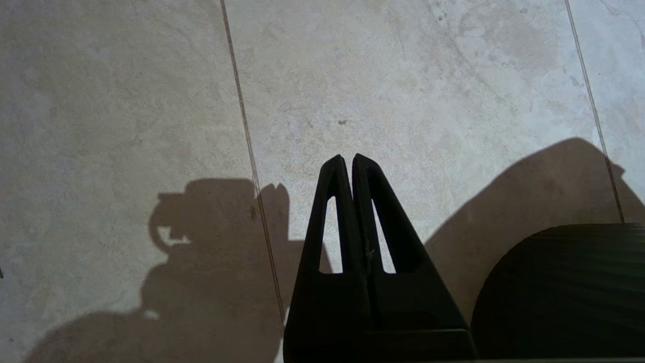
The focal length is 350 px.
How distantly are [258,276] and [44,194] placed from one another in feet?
0.537

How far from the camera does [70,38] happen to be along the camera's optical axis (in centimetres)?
25.8

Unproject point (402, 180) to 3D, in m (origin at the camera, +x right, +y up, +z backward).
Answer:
(0.064, 0.001, -0.281)

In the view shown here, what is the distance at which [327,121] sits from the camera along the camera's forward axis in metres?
0.278

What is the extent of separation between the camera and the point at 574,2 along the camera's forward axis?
314 millimetres

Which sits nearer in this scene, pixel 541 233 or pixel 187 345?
pixel 187 345

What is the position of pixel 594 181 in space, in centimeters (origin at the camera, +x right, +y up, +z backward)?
(23.3, 0.0, -30.2)

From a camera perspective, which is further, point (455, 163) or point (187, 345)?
point (455, 163)

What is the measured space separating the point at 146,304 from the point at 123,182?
0.090m

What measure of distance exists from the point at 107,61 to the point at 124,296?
17.4 centimetres

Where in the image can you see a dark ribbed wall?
(572, 292)

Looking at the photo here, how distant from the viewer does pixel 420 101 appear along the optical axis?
0.288 m

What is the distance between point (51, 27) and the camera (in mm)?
257

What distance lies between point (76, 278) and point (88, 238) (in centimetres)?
2.9

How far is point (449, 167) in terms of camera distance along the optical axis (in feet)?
0.940

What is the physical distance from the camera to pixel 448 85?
0.960 ft

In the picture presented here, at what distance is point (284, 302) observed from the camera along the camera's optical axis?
0.262 metres
